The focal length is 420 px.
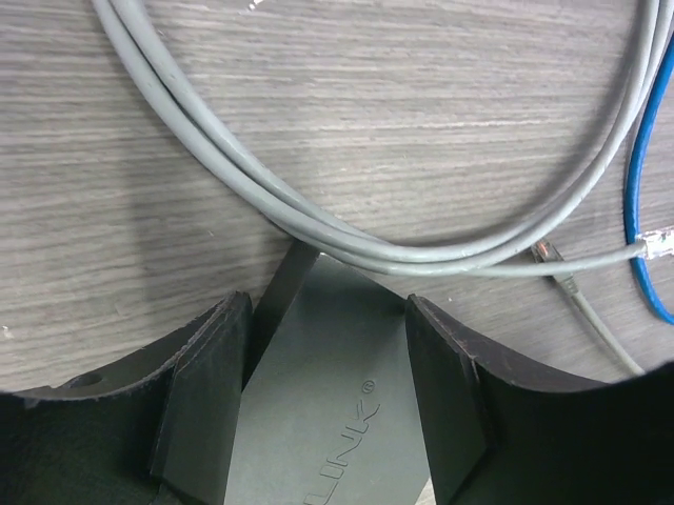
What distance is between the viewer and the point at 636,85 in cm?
20.8

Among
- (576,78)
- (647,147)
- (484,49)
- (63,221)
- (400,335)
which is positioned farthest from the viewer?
(647,147)

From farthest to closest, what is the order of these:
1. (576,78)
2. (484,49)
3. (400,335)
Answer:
(576,78) > (484,49) > (400,335)

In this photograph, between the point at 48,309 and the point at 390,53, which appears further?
the point at 390,53

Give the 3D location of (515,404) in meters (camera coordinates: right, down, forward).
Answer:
(0.027, 0.023, 0.062)

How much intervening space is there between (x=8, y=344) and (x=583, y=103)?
0.868ft

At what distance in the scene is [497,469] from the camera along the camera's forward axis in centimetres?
7.1

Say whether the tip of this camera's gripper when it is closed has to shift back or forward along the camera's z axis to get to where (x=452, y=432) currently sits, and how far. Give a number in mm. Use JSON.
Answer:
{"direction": "back", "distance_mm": 55}

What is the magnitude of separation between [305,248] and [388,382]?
0.194 feet

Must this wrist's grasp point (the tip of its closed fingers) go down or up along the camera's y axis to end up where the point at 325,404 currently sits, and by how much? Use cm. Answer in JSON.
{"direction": "down", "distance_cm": 3.5}

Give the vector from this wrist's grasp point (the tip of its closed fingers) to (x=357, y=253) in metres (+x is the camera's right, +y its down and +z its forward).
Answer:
(0.011, -0.019, 0.011)

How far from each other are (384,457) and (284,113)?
13.6cm

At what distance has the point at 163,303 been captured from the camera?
0.141 meters

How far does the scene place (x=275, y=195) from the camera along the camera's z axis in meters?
0.150

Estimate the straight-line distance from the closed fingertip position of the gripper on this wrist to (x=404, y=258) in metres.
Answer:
0.039

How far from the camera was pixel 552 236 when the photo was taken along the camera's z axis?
0.721 ft

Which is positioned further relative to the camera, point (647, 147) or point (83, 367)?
point (647, 147)

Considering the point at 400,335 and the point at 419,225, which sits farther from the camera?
the point at 419,225

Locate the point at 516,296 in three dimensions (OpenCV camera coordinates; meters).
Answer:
(0.094, 0.022, 0.216)

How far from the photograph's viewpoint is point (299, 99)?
0.148m

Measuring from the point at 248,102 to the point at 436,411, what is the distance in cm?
11.4

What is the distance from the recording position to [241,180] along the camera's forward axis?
0.458ft

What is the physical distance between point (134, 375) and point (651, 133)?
0.908 feet

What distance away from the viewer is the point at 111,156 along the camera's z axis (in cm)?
12.6

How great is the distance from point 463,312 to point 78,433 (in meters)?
0.179

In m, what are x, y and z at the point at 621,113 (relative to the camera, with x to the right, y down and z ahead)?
(0.144, -0.072, 0.208)

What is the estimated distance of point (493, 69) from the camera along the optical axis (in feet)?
0.599
